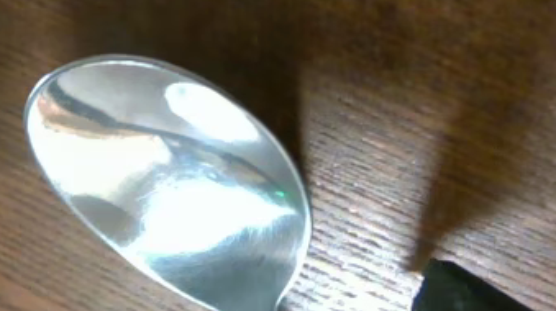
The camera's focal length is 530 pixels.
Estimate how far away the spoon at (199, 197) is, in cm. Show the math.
Physical size ≈ 6.0 cm
Edge pixels: (59, 70), (291, 281)
Apparent size = sqrt((291 - 59)^2 + (281 - 70)^2) = 314 px
Depth = focal length * physical size / apparent size = 530 * 6.0 / 314 = 10.1 cm
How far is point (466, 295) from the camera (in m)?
0.079
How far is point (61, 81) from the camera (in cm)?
10.0
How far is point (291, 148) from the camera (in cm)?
10.0
